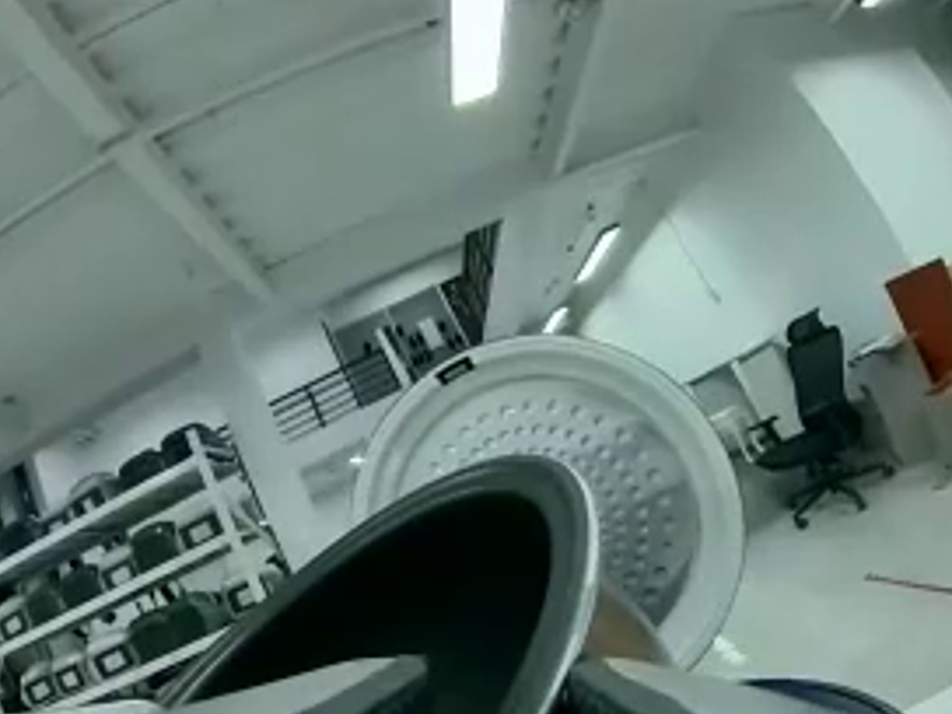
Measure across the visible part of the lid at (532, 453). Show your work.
True size: about 25.9 cm
Opposite edges: (401, 394), (742, 548)
Size in pixels = sqrt((742 - 401)^2 + (548 - 394)^2) = 374 px
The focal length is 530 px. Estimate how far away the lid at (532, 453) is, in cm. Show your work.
Distance = focal length * true size / size in pixels = 530 * 25.9 / 374 = 36.7 cm
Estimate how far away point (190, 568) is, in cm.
252.2
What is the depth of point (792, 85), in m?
2.68
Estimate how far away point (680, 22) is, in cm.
264.1
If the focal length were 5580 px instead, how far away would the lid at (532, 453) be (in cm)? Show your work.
Distance = focal length * true size / size in pixels = 5580 * 25.9 / 374 = 386.4 cm
